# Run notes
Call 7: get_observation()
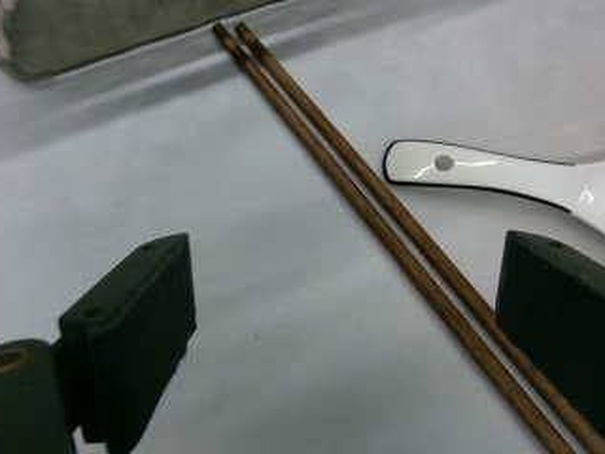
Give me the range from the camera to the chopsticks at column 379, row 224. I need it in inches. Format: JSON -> {"estimate_in": 5.8}
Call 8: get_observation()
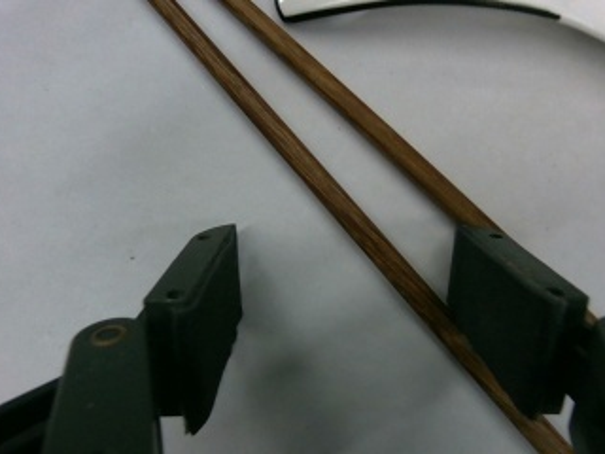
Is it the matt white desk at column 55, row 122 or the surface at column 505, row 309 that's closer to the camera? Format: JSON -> {"estimate": "surface at column 505, row 309"}
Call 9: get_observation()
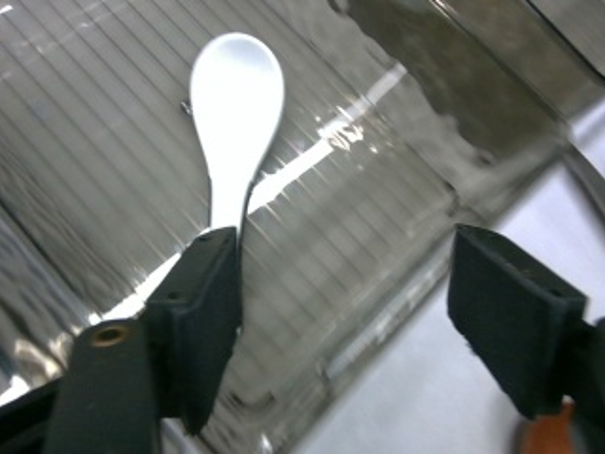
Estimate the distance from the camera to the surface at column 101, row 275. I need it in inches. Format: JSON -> {"estimate_in": 7.2}
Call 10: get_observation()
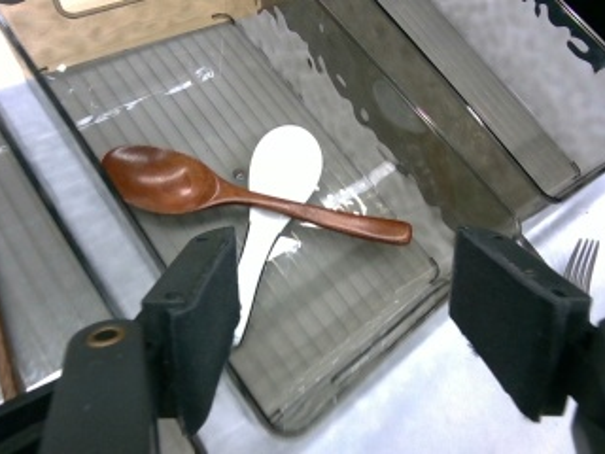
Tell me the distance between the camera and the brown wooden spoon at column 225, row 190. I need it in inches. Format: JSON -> {"estimate_in": 9.4}
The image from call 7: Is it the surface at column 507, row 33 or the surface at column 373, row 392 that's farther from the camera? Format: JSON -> {"estimate": "surface at column 507, row 33"}
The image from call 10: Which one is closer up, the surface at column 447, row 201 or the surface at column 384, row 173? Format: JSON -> {"estimate": "surface at column 447, row 201"}
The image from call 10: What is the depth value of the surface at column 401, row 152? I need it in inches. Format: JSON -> {"estimate_in": 11.1}
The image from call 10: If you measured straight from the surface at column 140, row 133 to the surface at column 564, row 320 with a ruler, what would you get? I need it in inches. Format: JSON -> {"estimate_in": 10.1}
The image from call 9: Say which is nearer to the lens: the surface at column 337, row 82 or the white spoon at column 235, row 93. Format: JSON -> {"estimate": "white spoon at column 235, row 93"}
